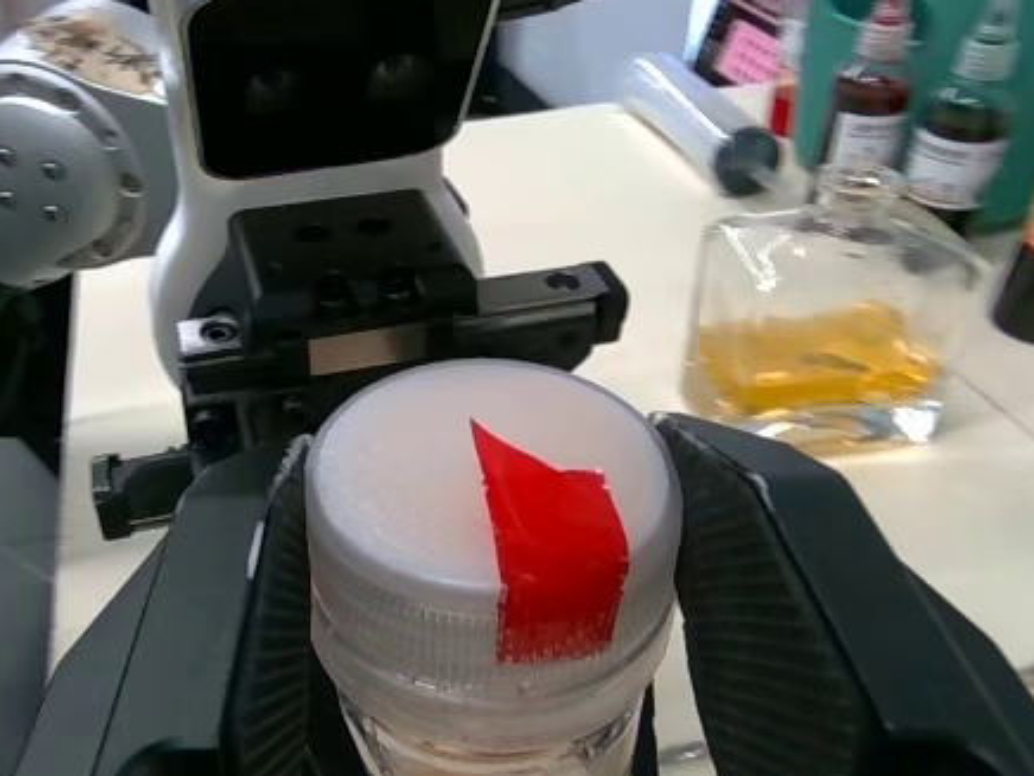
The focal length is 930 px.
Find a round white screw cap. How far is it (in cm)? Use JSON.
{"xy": [489, 490], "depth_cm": 8.7}
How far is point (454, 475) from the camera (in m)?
0.09
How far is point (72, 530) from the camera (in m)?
0.34
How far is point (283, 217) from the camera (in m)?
0.15
